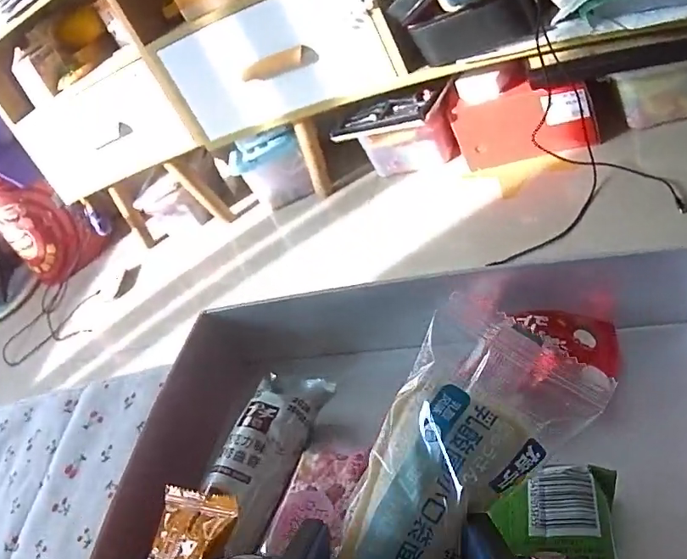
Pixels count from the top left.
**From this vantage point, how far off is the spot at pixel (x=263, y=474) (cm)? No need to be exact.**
26 cm

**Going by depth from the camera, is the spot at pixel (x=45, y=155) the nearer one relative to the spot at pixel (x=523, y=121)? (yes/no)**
no

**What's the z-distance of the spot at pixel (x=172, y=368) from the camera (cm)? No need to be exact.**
31 cm

